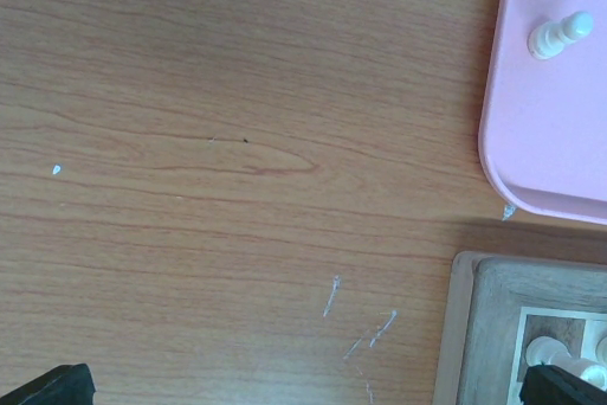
What two moves in the plane at right angles to the fingers would put the TCP in line with the pink tray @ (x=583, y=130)?
135 mm to the right and 20 mm up.

Lateral offset direction of the board @ (x=507, y=301) relative to the TCP: left or right?
I'd say right.

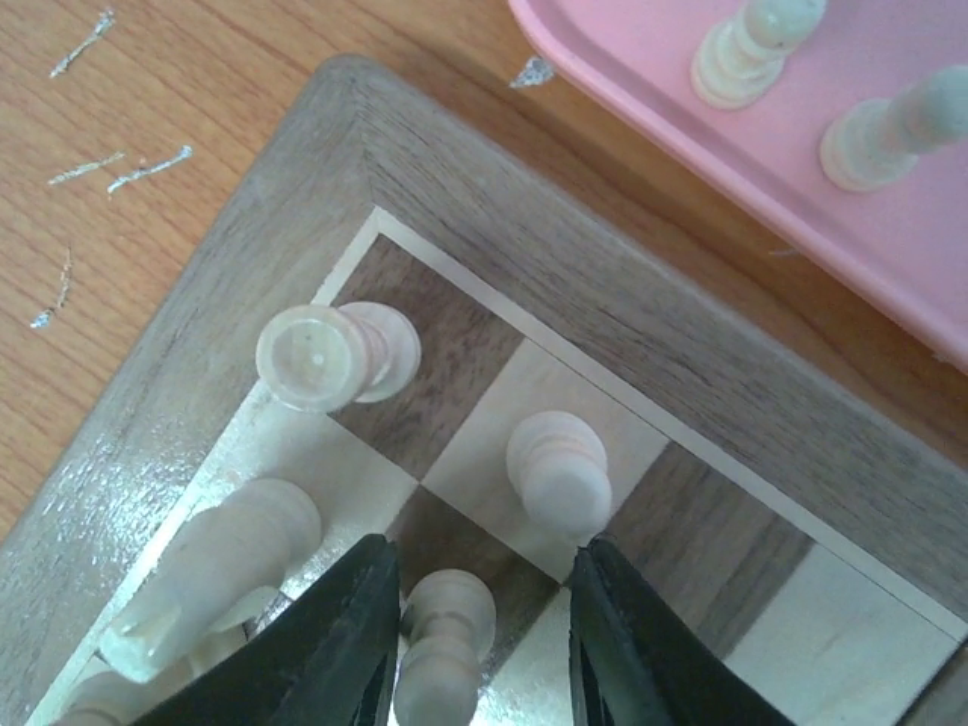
What two moves in the plane at right angles to the fingers would put the TCP in line with the pink tray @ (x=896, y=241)?
79 mm to the right and 43 mm up.

